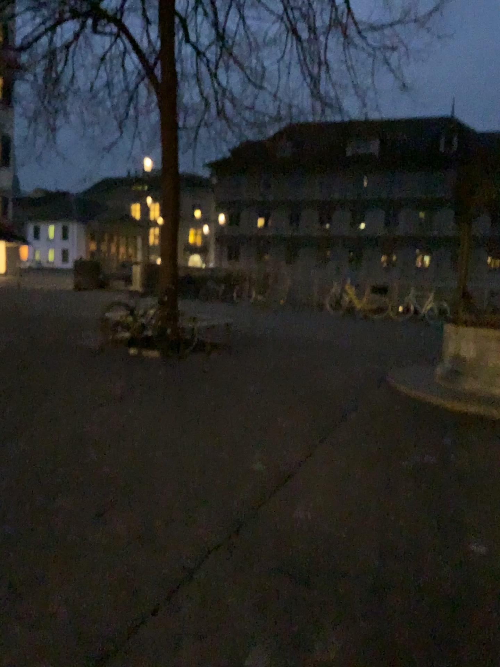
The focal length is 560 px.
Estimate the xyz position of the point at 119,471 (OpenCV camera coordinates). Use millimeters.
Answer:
(-793, 892, 3438)

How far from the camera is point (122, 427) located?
14.1ft

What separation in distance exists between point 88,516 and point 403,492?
6.12 feet

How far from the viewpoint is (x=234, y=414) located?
16.2ft

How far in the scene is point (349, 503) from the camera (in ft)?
10.6

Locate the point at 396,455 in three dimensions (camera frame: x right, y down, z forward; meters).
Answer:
(1.09, 0.96, 4.15)

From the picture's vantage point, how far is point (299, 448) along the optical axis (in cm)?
420

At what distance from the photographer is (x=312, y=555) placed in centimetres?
260

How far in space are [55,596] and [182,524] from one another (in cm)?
79

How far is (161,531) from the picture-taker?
2725 millimetres

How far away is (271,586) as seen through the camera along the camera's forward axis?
2326 mm

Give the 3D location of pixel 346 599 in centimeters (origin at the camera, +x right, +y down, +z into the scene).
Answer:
(39, 110, 226)

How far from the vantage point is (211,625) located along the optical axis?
2057 millimetres

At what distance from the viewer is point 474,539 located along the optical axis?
2.89 metres

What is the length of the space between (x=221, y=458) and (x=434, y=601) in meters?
1.82

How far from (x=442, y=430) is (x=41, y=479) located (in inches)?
133
